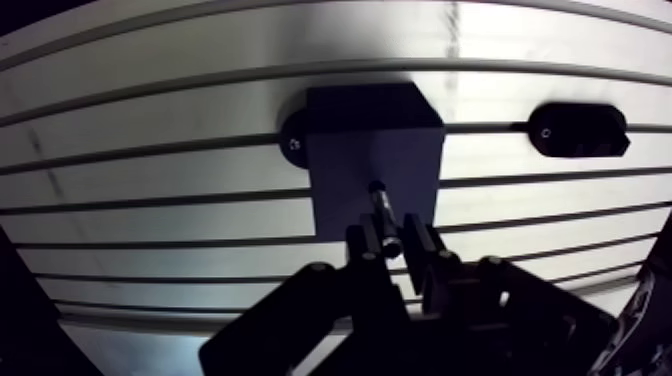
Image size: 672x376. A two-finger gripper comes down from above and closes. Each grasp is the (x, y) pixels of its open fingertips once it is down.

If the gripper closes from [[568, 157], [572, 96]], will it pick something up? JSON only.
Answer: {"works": true}

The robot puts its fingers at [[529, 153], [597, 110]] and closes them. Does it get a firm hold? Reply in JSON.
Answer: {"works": false, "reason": "slips"}

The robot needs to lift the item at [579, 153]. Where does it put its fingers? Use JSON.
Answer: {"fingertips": [[562, 168], [565, 90]]}

